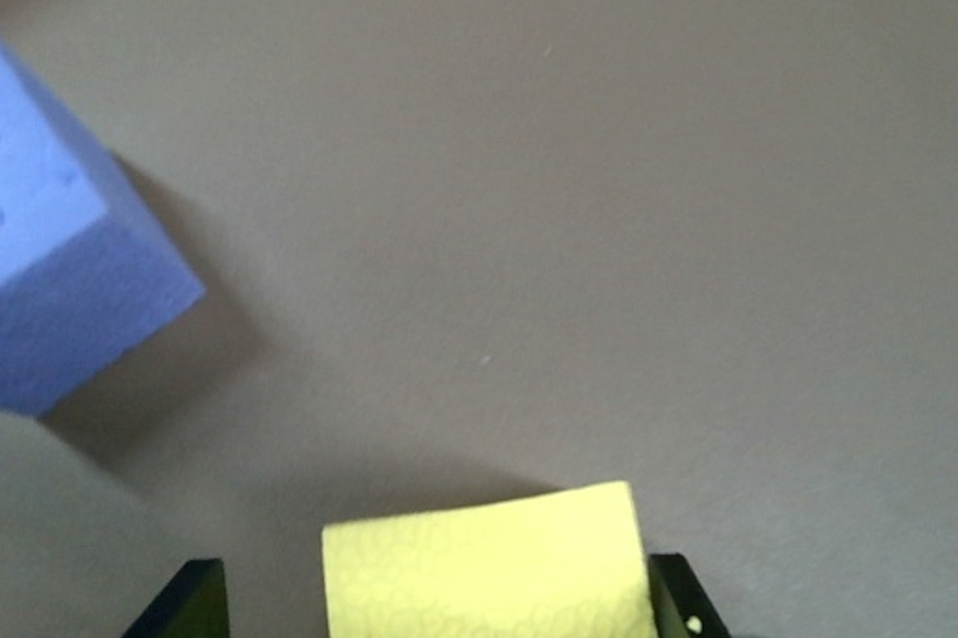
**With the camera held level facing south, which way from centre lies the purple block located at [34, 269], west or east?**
East.

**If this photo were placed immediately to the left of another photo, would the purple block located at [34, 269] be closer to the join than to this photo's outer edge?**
No.

